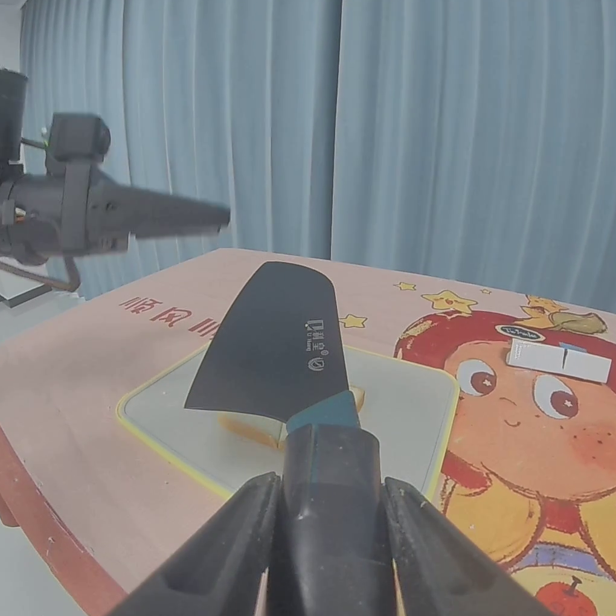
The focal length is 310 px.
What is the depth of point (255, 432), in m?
0.216
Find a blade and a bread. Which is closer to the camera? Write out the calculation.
Blade: pixel (274, 340), depth ~ 12.9 cm
Bread: pixel (249, 426), depth ~ 21.7 cm
Comparison: 12.9 < 21.7
Closer to the camera: blade
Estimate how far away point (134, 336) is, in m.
0.345
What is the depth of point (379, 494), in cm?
7.8
